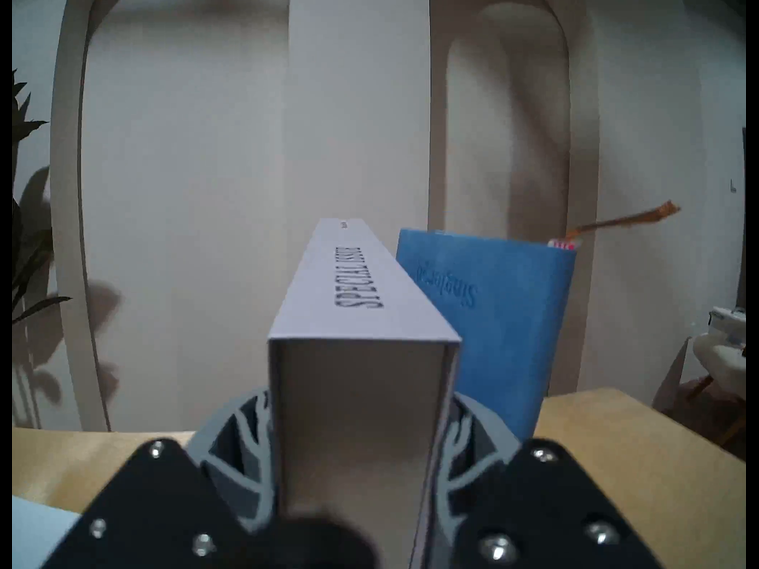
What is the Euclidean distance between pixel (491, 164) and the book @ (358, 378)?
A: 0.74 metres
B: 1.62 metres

B

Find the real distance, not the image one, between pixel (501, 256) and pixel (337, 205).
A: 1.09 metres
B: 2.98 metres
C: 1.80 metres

A

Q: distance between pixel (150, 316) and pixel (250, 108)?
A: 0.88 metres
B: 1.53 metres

A

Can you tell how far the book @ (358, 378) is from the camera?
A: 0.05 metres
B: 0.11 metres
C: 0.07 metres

C

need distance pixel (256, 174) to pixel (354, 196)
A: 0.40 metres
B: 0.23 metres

A

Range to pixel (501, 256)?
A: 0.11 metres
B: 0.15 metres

B

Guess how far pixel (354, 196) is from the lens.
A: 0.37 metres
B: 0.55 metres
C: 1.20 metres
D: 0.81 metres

C

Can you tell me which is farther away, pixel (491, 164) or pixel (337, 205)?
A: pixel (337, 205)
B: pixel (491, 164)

B

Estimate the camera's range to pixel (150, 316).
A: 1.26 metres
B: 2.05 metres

A

